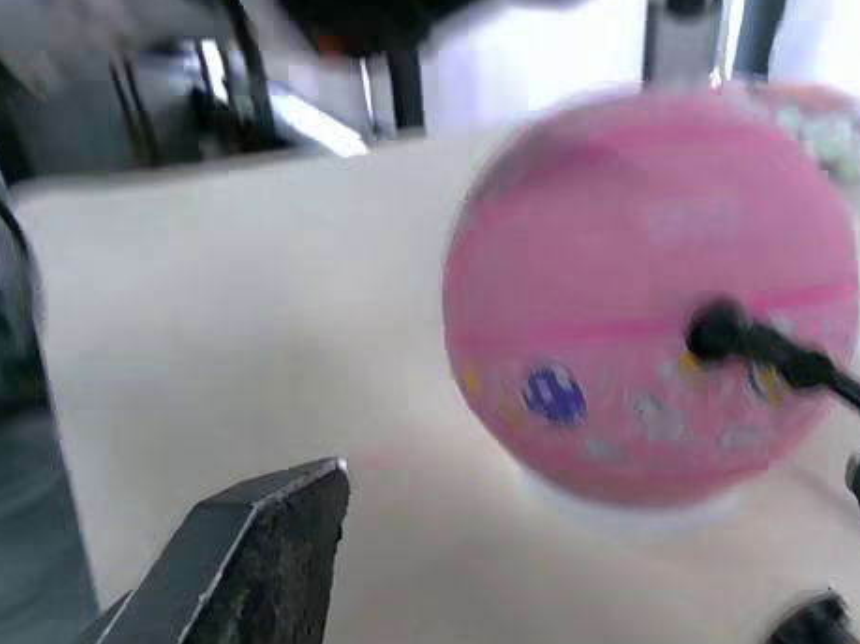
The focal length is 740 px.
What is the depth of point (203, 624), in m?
0.06
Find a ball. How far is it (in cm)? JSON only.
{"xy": [626, 214], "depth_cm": 24.6}
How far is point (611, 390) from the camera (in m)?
0.26
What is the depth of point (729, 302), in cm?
23.3
